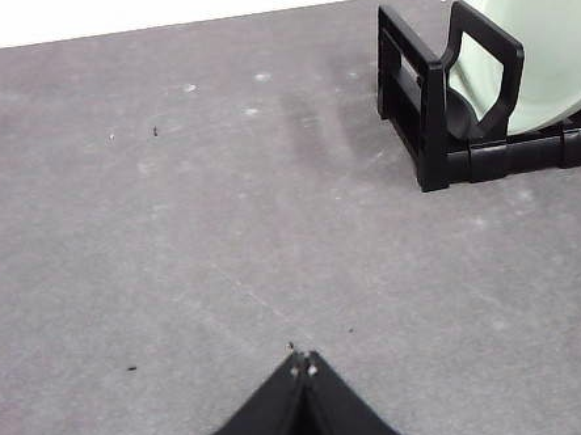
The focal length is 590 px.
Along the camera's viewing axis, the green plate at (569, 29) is 366 millimetres out.
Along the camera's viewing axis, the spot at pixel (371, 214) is 346 millimetres out.
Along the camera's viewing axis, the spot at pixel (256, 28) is 651 millimetres out.
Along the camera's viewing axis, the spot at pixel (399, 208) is 347 millimetres out.
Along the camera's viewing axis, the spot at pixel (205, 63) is 578 millimetres out.
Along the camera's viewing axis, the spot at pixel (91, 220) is 369 millimetres out.
